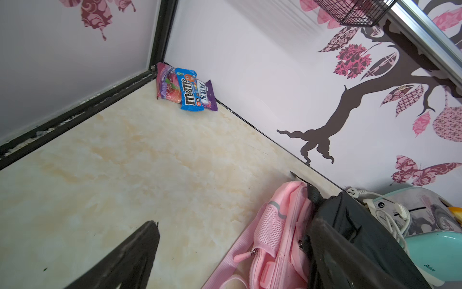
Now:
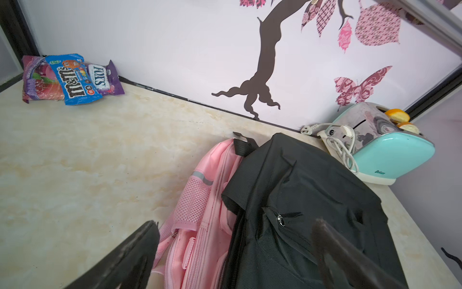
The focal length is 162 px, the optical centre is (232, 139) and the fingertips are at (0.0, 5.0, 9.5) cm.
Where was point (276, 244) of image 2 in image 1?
out of view
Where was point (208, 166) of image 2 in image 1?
[282, 200]
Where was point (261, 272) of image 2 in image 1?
out of view
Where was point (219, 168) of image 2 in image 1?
[292, 206]
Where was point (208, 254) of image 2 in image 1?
[281, 284]
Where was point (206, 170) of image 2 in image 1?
[281, 204]
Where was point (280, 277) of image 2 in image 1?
out of view
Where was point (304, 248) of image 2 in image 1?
out of view
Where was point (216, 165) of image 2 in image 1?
[288, 202]
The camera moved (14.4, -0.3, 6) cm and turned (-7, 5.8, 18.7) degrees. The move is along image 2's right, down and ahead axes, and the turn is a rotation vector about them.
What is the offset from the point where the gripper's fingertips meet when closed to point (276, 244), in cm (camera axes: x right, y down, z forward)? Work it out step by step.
Same point in image 1: out of view, so can't triangulate
Depth by eye ≈ 22.6 cm
Right of the camera ≈ 6.2 cm
Down from the camera ≈ 13.8 cm
From the fingertips = (right, down, depth) − fingertips = (6.2, 13.8, 22.6) − (0.0, 5.0, 9.5) = (6.2, 8.8, 13.1) cm
Would the fingertips close on that exact spot? no
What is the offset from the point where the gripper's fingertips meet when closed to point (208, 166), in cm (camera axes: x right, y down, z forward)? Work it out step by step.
Same point in image 1: (282, 200)
Lens distortion: small
With the camera's turn undone = (282, 200) rotated by (7, -5.8, -18.7) degrees = (276, 162)
Shift in x = 276 − 208 = 68 px
Pixels from centre = 276 − 232 = 44 px
Depth = (focal length × move right − pixels from centre × move ahead) ÷ shift = (162 × 14.4 − 44 × 6) ÷ 68 = (2332.8 − 264) ÷ 68 = 2068.8 ÷ 68 = 30.4 cm
Right of the camera ≈ -4.4 cm
Down from the camera ≈ 4.7 cm
From the fingertips = (right, down, depth) − fingertips = (-4.4, 4.7, 30.4) − (0.0, 5.0, 9.5) = (-4.4, -0.3, 20.9) cm
Would the fingertips close on that exact spot? no
